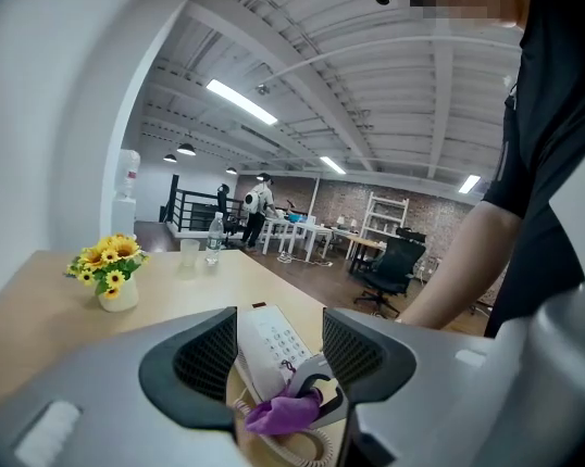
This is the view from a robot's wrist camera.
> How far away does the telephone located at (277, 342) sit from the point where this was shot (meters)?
0.311 m
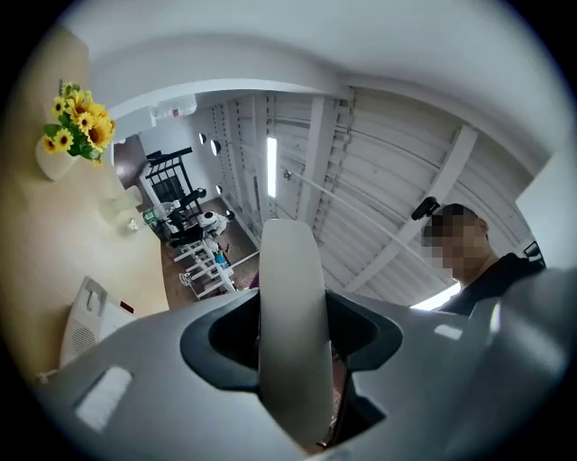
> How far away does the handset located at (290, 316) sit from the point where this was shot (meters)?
0.079 m
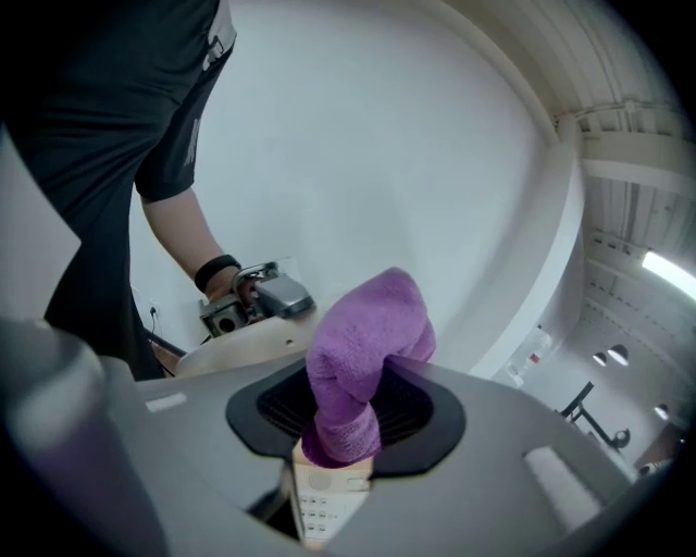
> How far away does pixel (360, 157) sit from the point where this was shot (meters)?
0.563 m
